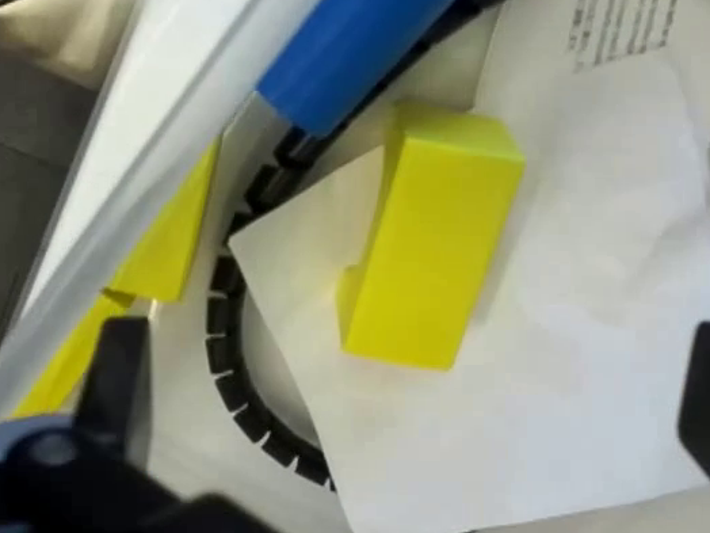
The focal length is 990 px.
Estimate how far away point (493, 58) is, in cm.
25.6
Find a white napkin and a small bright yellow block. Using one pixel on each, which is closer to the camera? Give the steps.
White napkin: pixel (503, 441), depth ≈ 29.7 cm
Small bright yellow block: pixel (455, 163), depth ≈ 24.0 cm
Depths: 24.0 < 29.7
Closer to the camera: small bright yellow block
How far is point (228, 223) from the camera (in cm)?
27.4
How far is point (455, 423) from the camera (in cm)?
29.8
